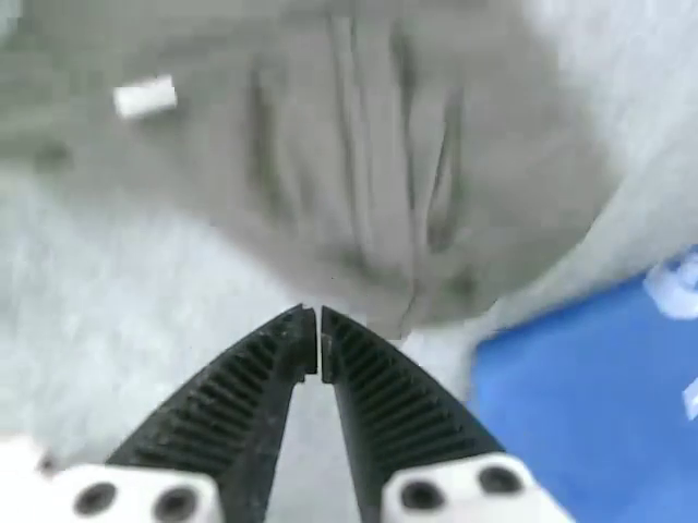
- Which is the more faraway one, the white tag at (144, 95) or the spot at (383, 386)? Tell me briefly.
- Looks like the white tag at (144, 95).
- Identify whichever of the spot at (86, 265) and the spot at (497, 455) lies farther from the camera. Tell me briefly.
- Probably the spot at (86, 265).
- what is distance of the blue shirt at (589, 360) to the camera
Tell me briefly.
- Around 199 mm.
